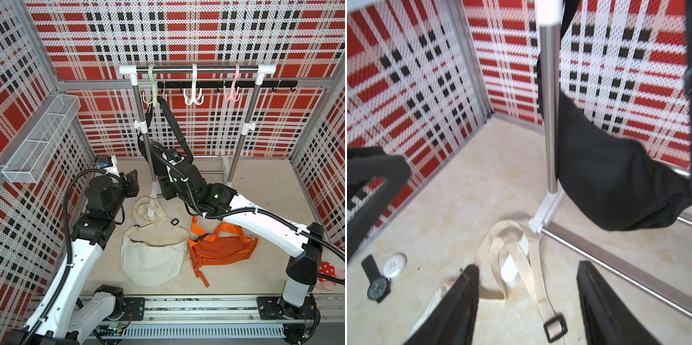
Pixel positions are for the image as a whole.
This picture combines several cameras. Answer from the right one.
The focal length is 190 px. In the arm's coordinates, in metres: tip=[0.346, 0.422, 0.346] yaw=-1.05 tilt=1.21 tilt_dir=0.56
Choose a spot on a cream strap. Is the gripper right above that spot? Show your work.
Cream strap: pixel (534, 281)
Where the gripper would land: (547, 337)
Error right in the picture ≈ -0.022 m
Error up in the picture ≈ 0.081 m
Picture right, in the arm's axes = (cos(yaw), sin(yaw)) = (cos(-1.05), sin(-1.05)) = (0.498, -0.867)
Picture up, in the arm's axes = (-sin(yaw), cos(yaw)) = (0.867, 0.498)
Move = error right × picture right + error up × picture up = -0.022 × (0.498, -0.867) + 0.081 × (0.867, 0.498) = (0.059, 0.059) m
New position = tip + move = (0.346, 0.422) + (0.059, 0.059) = (0.405, 0.481) m
Length of the move = √(0.059² + 0.059²) = 0.083 m
Lined up (within 0.02 m)? 0.083 ≥ 0.02, so no
